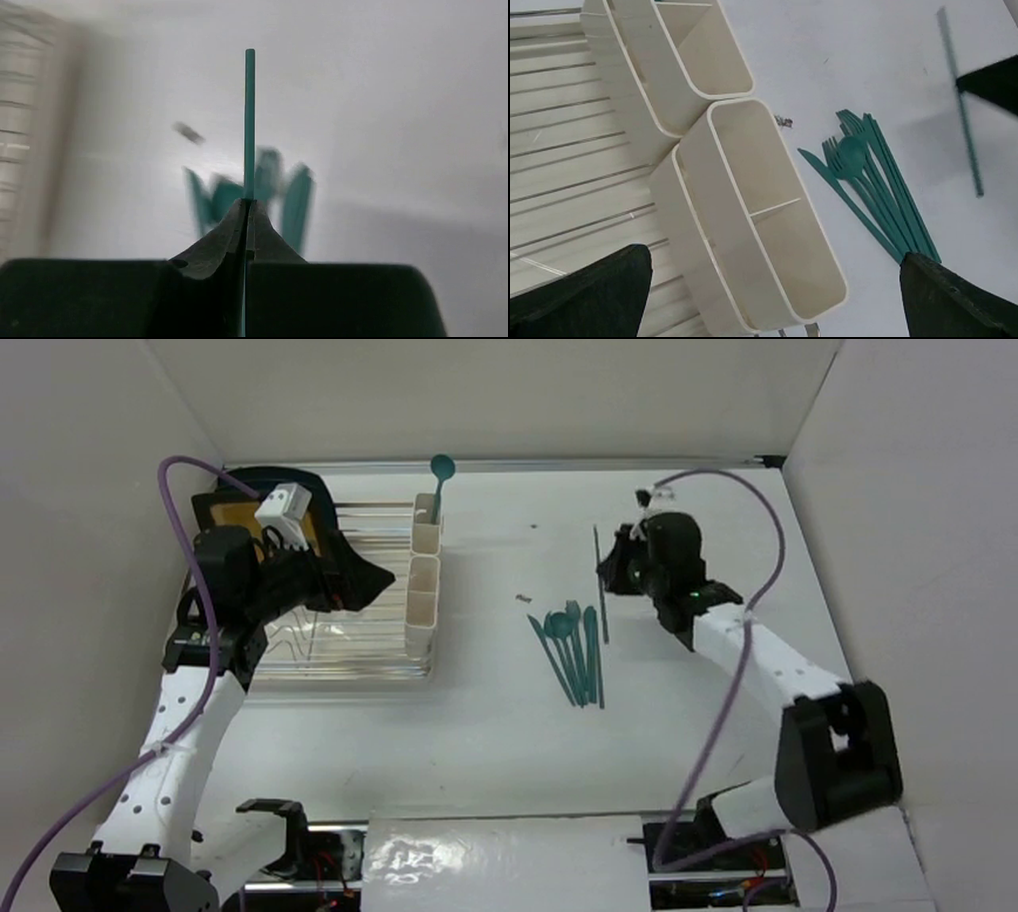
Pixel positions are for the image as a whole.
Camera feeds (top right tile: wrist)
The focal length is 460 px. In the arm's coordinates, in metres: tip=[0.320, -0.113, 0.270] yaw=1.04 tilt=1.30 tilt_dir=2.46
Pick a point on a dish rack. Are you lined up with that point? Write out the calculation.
Dish rack: pixel (522, 74)
Spot straight below the gripper: (633, 333)
Gap right in the image ≈ -0.114 m
Gap up in the image ≈ 0.190 m
Image right, in the arm's axes = (cos(yaw), sin(yaw)) = (cos(1.04), sin(1.04)) = (0.506, 0.862)
Image up, in the arm's axes = (-sin(yaw), cos(yaw)) = (-0.862, 0.506)
Move = gap right × image right + gap up × image up = -0.114 × (0.506, 0.862) + 0.190 × (-0.862, 0.506) = (-0.221, -0.002) m
New position = tip + move = (0.320, -0.113) + (-0.221, -0.002) = (0.099, -0.115) m
Distance to move = √((-0.221)² + (-0.002)²) = 0.221 m
Lined up (within 0.02 m)? 0.221 ≥ 0.02, so no
